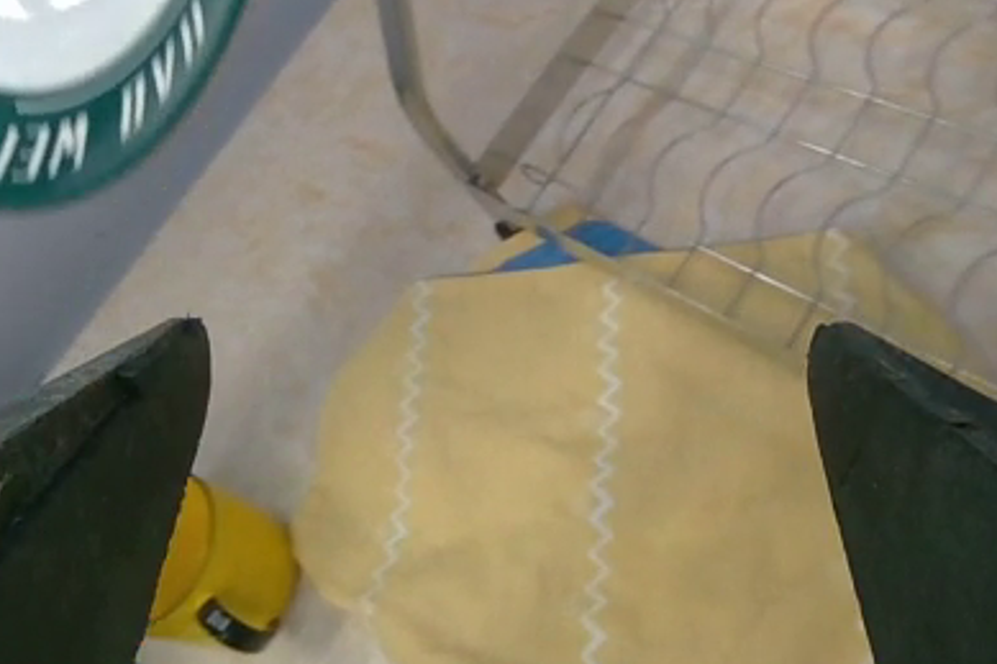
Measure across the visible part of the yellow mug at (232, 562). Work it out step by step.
Actual span ~ 7.7 cm
Endpoints: (210, 639), (249, 506)
Span in pixels = sqrt((249 - 210)**2 + (639 - 506)**2) = 139 px
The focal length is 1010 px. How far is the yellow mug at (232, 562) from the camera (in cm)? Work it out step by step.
Distance = focal length * actual span / span in pixels = 1010 * 7.7 / 139 = 55.9 cm
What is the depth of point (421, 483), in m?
0.597
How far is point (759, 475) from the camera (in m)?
0.508
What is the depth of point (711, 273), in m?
0.594
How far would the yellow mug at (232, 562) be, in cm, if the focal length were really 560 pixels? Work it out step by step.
Distance = focal length * actual span / span in pixels = 560 * 7.7 / 139 = 31.0 cm
